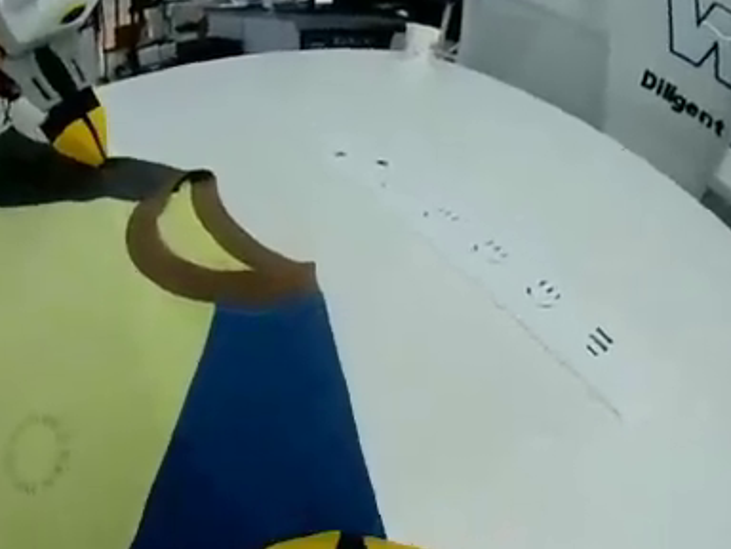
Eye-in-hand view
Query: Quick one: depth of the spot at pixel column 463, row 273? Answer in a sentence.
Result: The distance from the camera to the spot at pixel column 463, row 273 is 22.0 centimetres.
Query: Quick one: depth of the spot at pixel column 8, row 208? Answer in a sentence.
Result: The distance from the camera to the spot at pixel column 8, row 208 is 21.9 centimetres.
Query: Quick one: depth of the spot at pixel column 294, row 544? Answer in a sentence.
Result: The distance from the camera to the spot at pixel column 294, row 544 is 8.5 centimetres.
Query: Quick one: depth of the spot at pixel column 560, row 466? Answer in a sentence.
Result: The distance from the camera to the spot at pixel column 560, row 466 is 13.7 centimetres.
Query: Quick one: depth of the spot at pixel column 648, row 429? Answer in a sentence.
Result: The distance from the camera to the spot at pixel column 648, row 429 is 15.7 centimetres.
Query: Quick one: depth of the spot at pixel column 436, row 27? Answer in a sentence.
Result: The distance from the camera to the spot at pixel column 436, row 27 is 213.1 centimetres.
